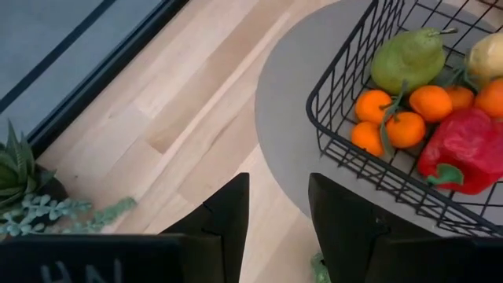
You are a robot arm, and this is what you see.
Direction to move the gripper sideways, away from the red bell pepper: left.
The answer for where the red bell pepper is vertically in the image relative to the pear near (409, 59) is down.
The pear is out of line with the gripper, and to fix that it must be moved in the image to the left.
